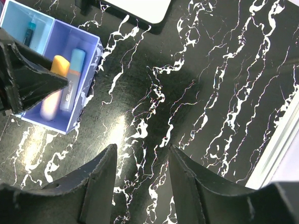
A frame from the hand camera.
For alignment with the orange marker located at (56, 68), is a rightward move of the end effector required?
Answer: no
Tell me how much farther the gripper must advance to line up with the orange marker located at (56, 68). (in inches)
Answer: about 6 inches
